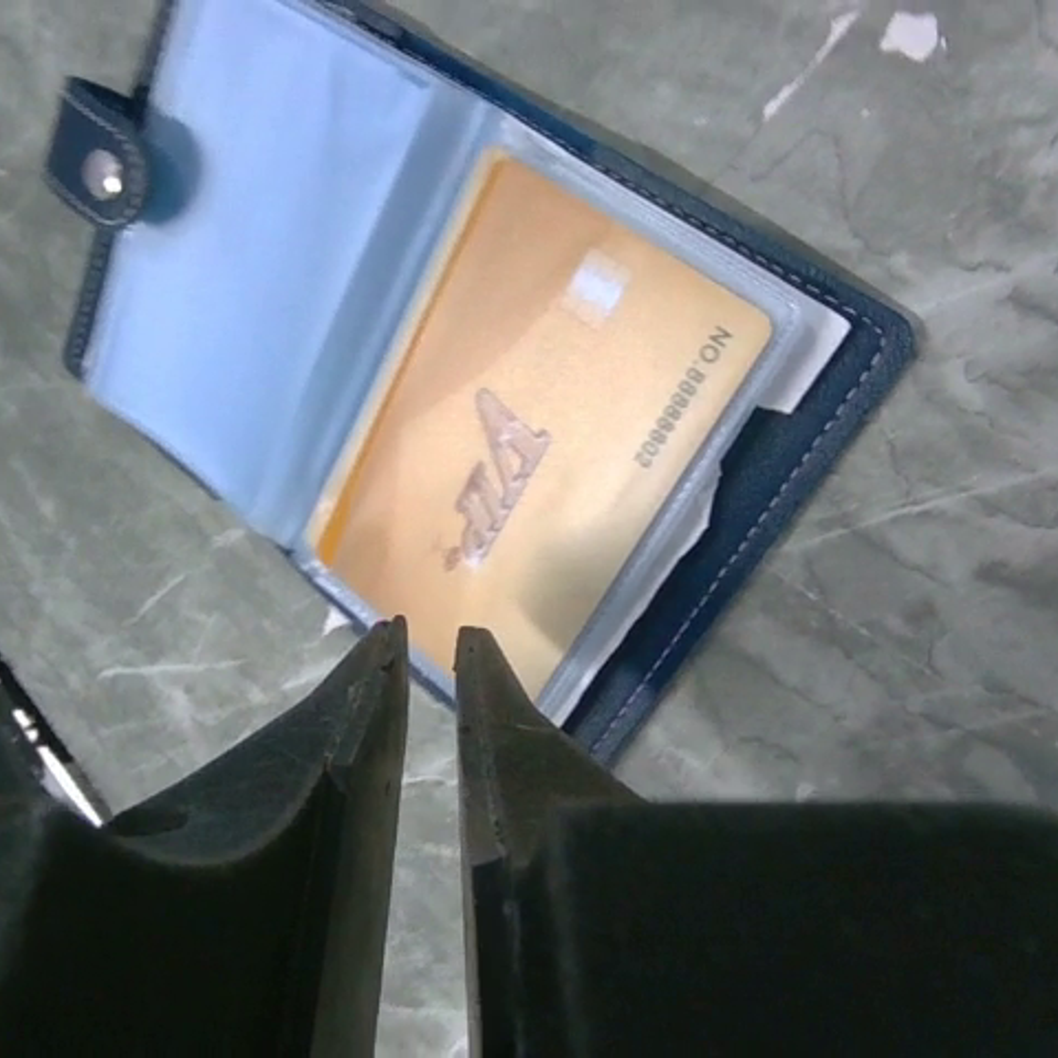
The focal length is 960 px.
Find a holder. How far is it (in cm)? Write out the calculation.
Location: (252, 287)
Endpoints: (260, 535), (570, 112)
Size in pixels = √((570 - 260)² + (535 - 112)²) = 524 px
Real size ≈ 10.1 cm
Depth = focal length × real size / size in pixels = 960 × 10.1 / 524 = 18.5 cm
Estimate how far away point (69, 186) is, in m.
0.192
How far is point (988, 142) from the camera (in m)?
0.131
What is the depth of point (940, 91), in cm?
13.3
